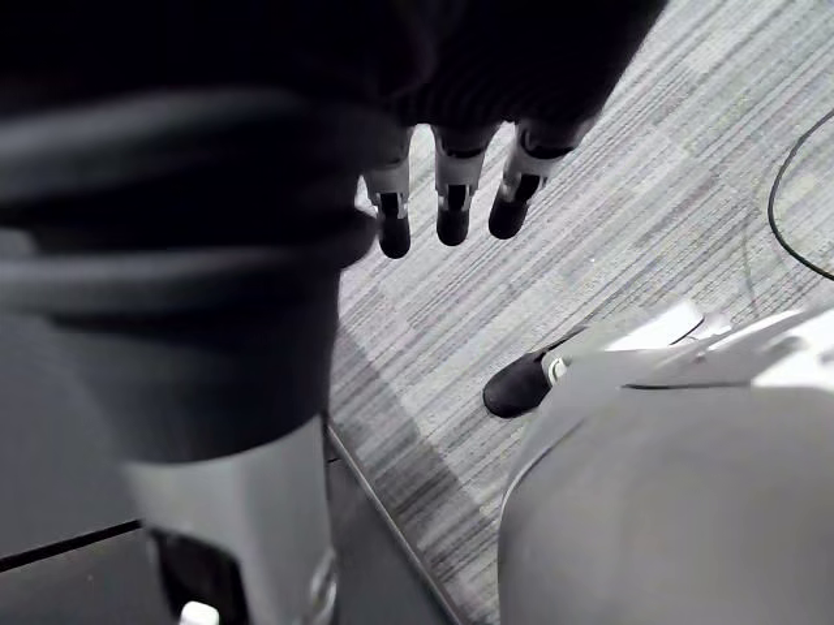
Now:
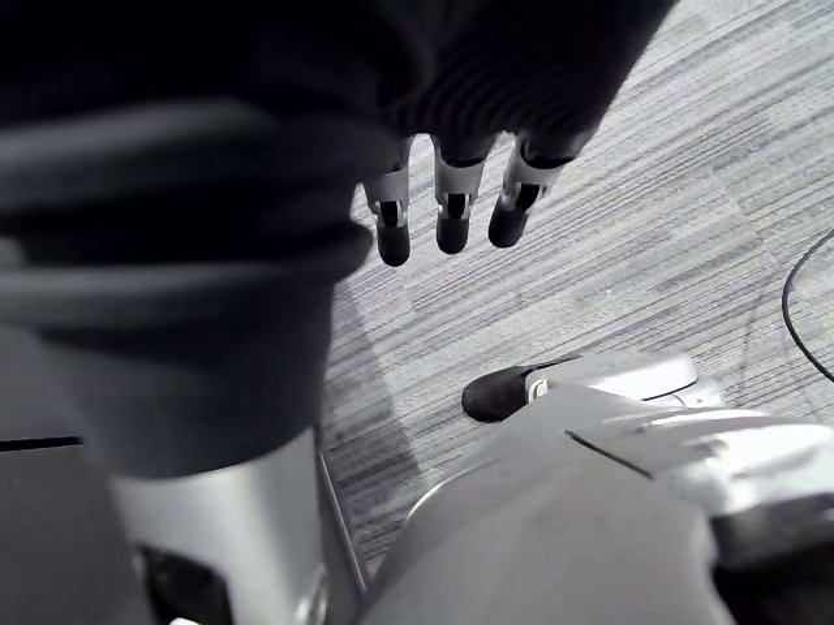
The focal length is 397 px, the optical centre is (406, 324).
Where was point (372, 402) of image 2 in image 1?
[395, 430]
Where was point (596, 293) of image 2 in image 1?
[581, 265]
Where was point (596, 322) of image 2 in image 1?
[589, 291]
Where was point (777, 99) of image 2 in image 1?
[690, 48]
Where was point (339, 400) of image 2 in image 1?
[362, 436]
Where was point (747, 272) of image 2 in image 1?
[714, 208]
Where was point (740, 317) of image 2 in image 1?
[721, 250]
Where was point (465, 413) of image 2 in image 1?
[491, 413]
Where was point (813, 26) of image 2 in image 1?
out of view
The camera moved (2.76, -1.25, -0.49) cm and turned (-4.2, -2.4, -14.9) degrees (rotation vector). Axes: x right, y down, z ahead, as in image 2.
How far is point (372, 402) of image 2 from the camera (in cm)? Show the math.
Match in image 1: (395, 430)
Lens distortion: small
Without the rotation = (395, 430) rotated by (4.2, 2.4, 14.9) degrees = (389, 395)
Parallax in x = 389 - 372 = 17 px
Pixels from centre = 389 - 406 = -17 px
Depth = (focal length * move right - pixels from centre * move ahead) / parallax = (397 * 2.76 - (-17) * (-0.49)) / 17 = (1095.72 - 8.33) / 17 = 1087.39 / 17 = 64.0 cm
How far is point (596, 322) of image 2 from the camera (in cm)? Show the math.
Match in image 1: (589, 291)
Lens distortion: small
Without the rotation = (589, 291) rotated by (4.2, 2.4, 14.9) degrees = (617, 313)
Parallax in x = 617 - 596 = 21 px
Pixels from centre = 617 - 406 = 211 px
Depth = (focal length * move right - pixels from centre * move ahead) / parallax = (397 * 2.76 - 211 * (-0.49)) / 21 = (1095.72 - (-103.39)) / 21 = 1199.11 / 21 = 57.1 cm
